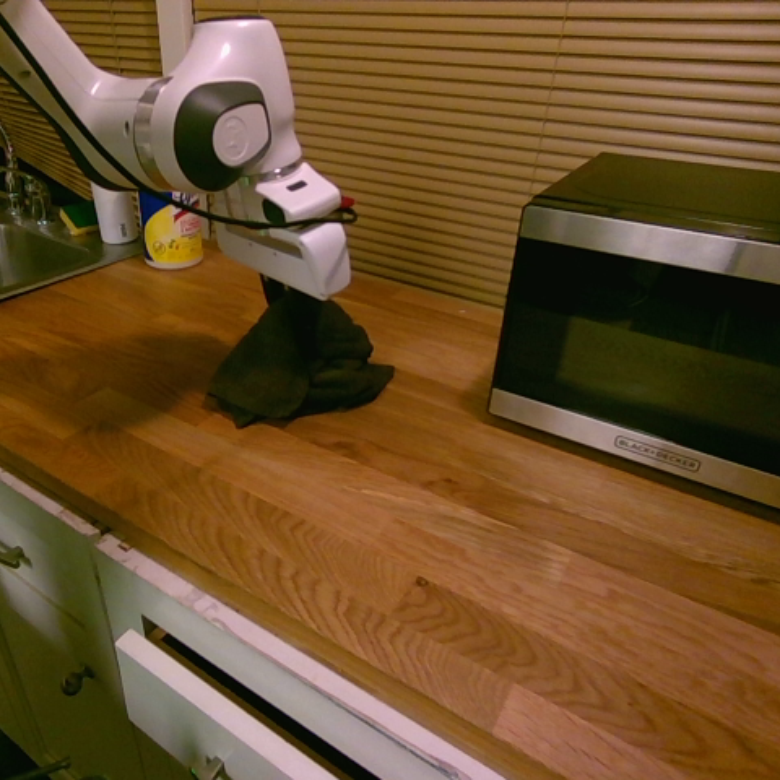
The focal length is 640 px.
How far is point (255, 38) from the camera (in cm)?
54.4
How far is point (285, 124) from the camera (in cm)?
59.2
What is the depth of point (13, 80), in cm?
51.0
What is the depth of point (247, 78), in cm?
53.9
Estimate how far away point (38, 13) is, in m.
0.49
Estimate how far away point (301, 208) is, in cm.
58.7
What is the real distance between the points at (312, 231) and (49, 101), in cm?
24.7
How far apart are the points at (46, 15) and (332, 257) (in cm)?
30.3
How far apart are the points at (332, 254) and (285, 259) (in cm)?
6.4
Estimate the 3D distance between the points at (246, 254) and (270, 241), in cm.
5.8
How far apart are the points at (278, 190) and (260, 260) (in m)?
0.11
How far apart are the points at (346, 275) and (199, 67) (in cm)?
22.5
